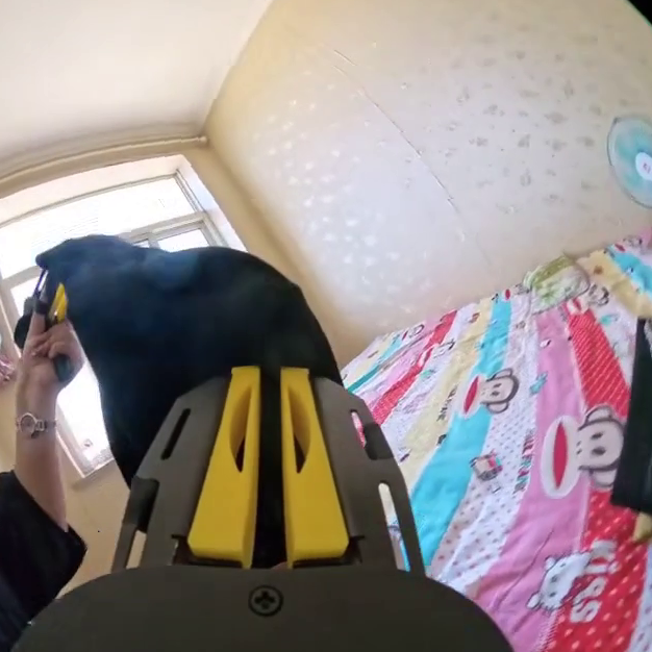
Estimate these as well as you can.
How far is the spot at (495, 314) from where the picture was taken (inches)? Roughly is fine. 52
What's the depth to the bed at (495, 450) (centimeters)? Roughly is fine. 53
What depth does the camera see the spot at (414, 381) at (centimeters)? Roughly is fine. 109
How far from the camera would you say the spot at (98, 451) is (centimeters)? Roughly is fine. 130
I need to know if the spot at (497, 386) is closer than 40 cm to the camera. nope
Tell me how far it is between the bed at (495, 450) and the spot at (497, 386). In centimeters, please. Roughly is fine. 27
